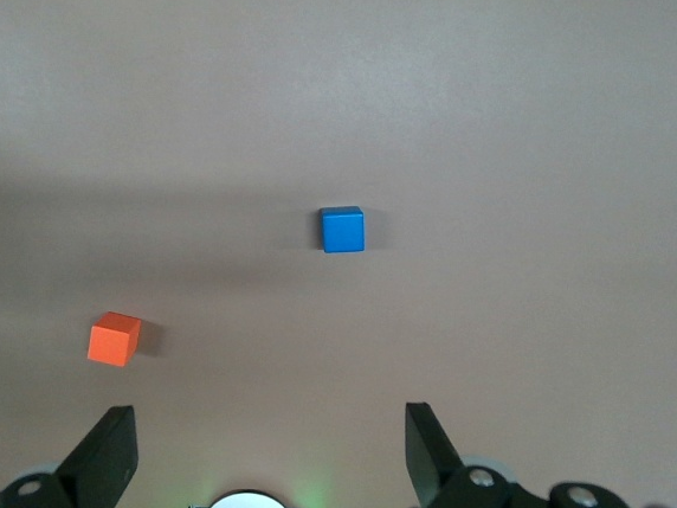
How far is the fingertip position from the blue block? 407 millimetres
